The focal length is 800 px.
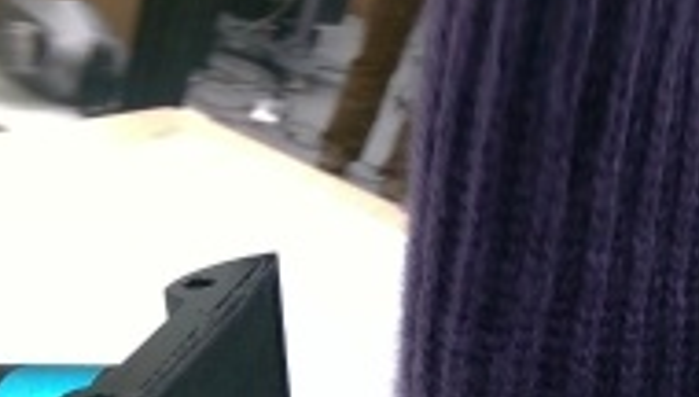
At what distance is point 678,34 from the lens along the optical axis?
9.7cm

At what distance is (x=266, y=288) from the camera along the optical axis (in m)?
0.100

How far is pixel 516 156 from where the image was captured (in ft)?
0.340

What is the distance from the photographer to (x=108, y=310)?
0.413 meters

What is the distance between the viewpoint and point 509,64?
0.334 ft

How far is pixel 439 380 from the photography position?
115 mm

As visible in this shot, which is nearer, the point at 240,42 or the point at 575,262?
the point at 575,262

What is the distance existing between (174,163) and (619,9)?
1.789 feet

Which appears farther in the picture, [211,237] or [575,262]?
[211,237]

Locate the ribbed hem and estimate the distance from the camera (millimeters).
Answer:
(638, 376), 106 millimeters

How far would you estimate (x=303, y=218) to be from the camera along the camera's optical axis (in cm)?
59.1

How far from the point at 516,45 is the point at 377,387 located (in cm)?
33.4

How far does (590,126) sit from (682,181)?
0.049ft

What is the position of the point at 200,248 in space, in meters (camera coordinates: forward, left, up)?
(0.502, 0.086, -0.031)

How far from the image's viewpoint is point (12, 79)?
2452 mm

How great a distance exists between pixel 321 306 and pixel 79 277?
5.08 inches

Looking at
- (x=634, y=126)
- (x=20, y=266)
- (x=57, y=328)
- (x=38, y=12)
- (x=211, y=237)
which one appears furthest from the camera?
(x=38, y=12)

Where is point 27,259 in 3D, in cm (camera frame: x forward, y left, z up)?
(43.6, 15.9, -3.2)
